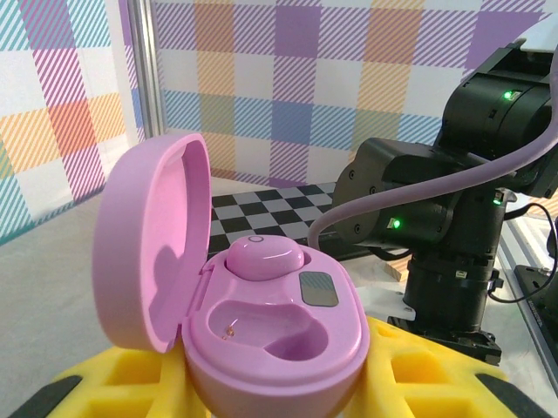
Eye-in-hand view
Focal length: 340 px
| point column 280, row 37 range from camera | 67 cm |
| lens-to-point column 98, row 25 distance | 64 cm |
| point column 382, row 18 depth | 60 cm |
